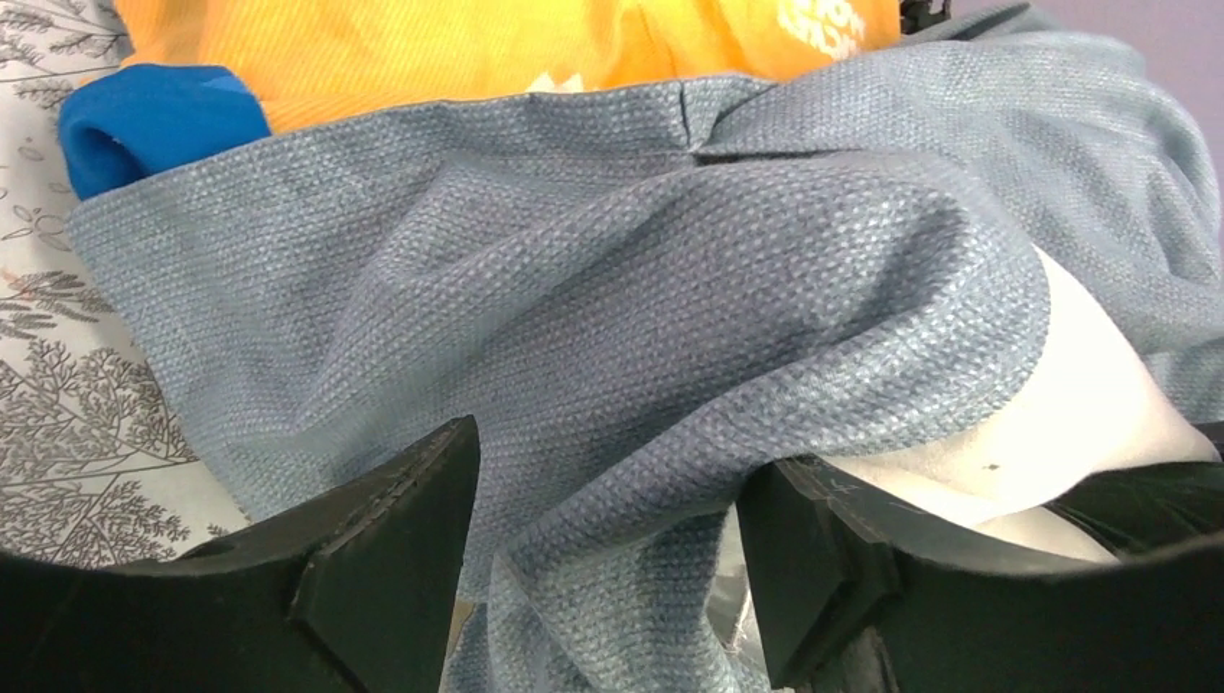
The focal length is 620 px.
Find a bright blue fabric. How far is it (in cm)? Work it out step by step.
Location: (146, 123)
Endpoints: (63, 148), (244, 85)
Span in the image = sqrt((244 - 63)^2 + (148 - 85)^2) = 192 px
True span: about 5.7 cm
Depth = focal length * true span / span in the image = 620 * 5.7 / 192 = 18.4 cm
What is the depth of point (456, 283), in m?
0.161
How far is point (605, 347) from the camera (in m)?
0.149
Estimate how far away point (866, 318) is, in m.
0.125
